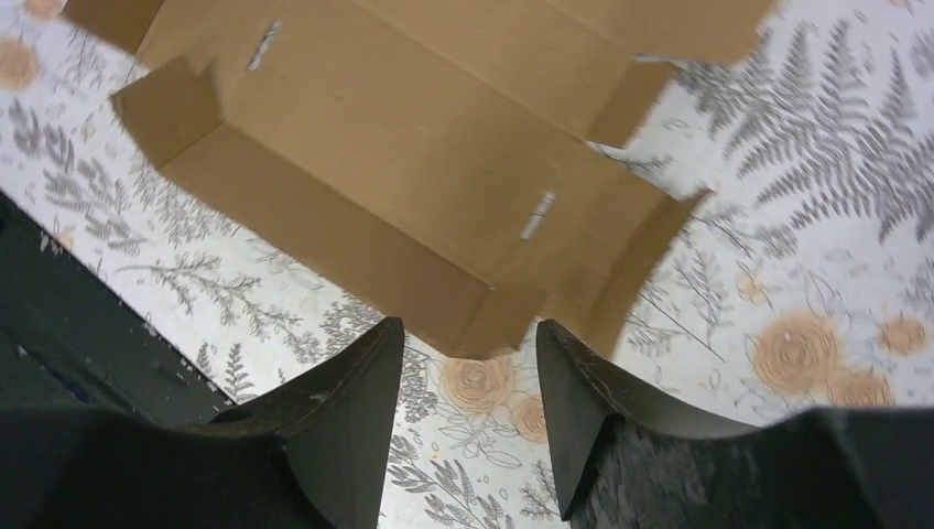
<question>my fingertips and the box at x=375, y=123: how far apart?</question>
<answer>15.5 cm</answer>
